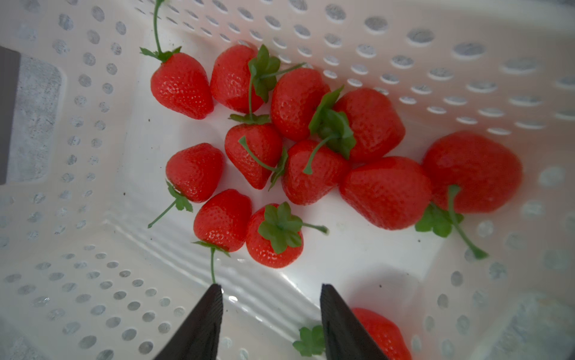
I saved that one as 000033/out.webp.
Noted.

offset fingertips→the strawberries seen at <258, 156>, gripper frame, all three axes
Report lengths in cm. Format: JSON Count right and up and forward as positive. {"right_cm": -1.1, "up_cm": 4.3, "forward_cm": 5.7}
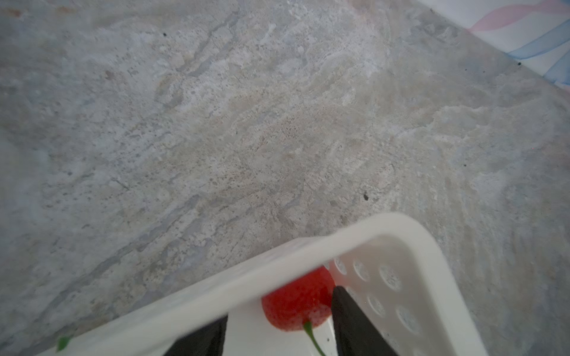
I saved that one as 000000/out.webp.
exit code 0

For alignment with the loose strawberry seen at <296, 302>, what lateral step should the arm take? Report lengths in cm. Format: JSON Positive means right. {"right_cm": 0.8}
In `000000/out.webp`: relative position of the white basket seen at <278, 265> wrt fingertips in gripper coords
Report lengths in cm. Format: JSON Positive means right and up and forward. {"right_cm": -0.1, "up_cm": 4.5, "forward_cm": -2.4}
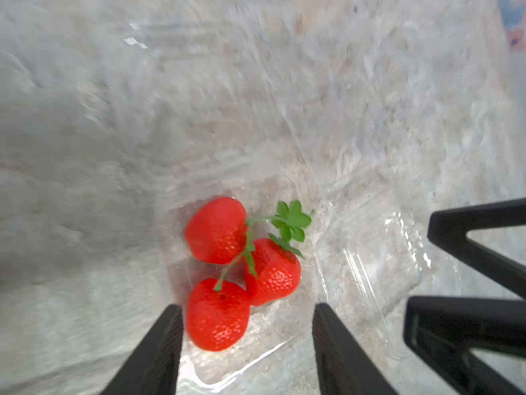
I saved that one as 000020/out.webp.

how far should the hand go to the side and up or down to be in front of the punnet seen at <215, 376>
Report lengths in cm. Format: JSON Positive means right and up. {"right_cm": -2.2, "up_cm": -11.1}
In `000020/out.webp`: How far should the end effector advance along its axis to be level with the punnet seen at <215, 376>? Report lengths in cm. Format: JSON {"result_cm": 3.6}
